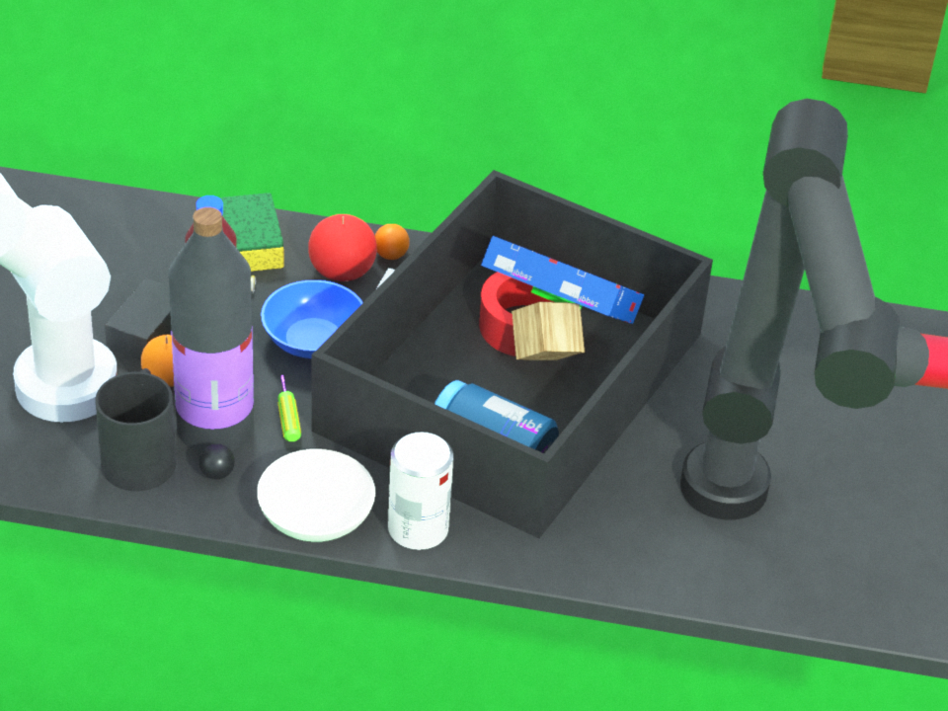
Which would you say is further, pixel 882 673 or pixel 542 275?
pixel 882 673

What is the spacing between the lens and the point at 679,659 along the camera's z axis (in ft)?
10.72

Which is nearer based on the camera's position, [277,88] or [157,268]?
[157,268]

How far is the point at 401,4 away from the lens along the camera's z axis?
447.9 centimetres

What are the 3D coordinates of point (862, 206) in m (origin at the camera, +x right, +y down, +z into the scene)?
(0.718, -0.275, 4.077)

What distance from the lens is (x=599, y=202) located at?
404.4 centimetres

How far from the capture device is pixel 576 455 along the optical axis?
7.941 feet

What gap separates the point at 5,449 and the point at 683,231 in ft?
5.91

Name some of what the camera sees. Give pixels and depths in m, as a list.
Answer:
- cube (548, 331): 2.527 m

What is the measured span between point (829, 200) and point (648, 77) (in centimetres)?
225.5

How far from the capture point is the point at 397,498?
7.721 feet

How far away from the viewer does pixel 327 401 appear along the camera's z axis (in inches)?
97.45

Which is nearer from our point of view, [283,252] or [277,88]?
[283,252]

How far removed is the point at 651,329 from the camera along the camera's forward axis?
8.209 ft

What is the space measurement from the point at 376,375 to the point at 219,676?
791 millimetres

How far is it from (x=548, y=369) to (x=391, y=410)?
265mm

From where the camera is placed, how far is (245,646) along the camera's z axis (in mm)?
3241

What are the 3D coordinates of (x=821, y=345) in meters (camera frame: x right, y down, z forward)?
(0.332, -0.010, 2.107)
